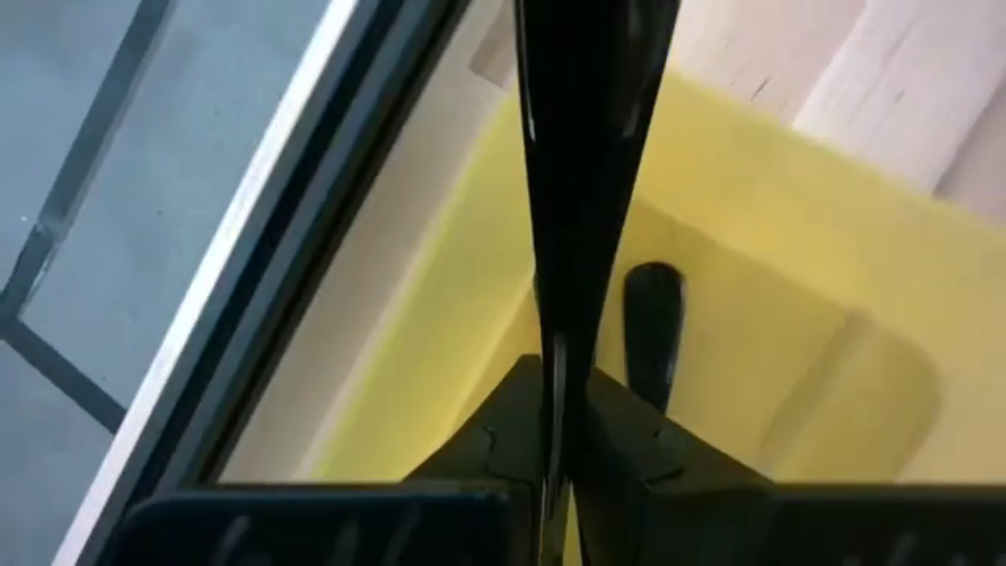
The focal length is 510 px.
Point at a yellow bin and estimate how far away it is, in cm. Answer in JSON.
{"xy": [840, 382], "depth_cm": 13.2}
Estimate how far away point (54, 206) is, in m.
1.207
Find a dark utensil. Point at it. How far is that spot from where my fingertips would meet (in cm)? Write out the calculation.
Where the fingertips would meet: pixel (554, 376), depth ≈ 11.0 cm
Dark utensil: pixel (654, 282), depth ≈ 13.9 cm
Forward = object depth − fingertip depth = 13.9 − 11.0 = 2.9 cm
Right of the fingertips ≈ 3.0 cm
Down from the fingertips ≈ -2.1 cm
Total distance = √(forward² + right² + down²) = √(2.9² + 3.0² + (-2.1)²) = 4.7 cm
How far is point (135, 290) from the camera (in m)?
1.161
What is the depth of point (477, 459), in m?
0.063
